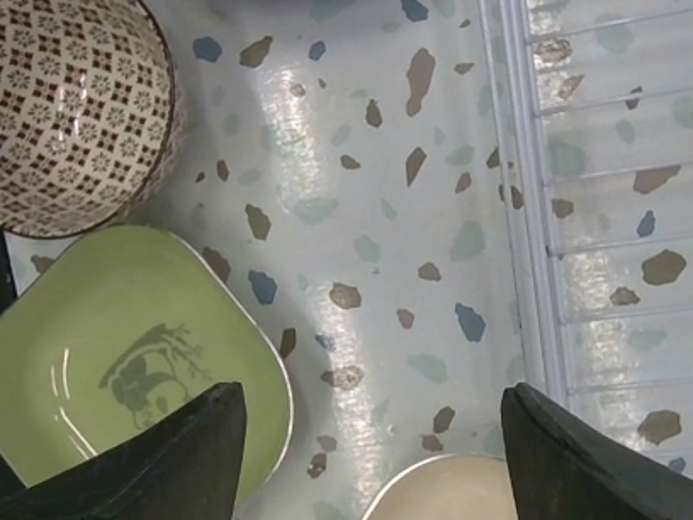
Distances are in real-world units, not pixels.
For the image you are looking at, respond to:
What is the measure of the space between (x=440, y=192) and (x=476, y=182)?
17mm

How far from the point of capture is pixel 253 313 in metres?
0.335

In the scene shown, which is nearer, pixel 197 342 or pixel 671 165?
pixel 671 165

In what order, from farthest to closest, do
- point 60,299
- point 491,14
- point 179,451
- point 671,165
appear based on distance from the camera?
point 60,299
point 491,14
point 671,165
point 179,451

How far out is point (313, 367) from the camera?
32.7 centimetres

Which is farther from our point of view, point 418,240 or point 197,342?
point 197,342

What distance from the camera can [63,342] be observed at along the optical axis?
0.348m

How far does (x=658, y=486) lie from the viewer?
0.273 ft

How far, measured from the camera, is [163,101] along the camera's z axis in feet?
1.099

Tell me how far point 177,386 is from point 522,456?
24.6cm

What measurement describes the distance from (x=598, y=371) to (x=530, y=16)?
0.537 feet

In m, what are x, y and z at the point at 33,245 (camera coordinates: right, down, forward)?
(-0.167, -0.007, 0.366)

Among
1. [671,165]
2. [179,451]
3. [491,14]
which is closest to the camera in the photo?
[179,451]

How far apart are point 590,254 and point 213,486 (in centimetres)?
22.7

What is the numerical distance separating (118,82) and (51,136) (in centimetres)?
4.3

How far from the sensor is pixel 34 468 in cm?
33.0

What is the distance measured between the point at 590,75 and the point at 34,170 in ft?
0.872

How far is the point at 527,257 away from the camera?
305 millimetres

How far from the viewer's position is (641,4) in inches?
11.69

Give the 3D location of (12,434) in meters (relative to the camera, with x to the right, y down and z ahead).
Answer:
(-0.165, 0.086, 0.330)

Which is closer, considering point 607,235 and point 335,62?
point 607,235

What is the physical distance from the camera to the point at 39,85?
0.339m

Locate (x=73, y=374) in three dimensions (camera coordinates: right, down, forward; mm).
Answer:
(-143, 60, 352)
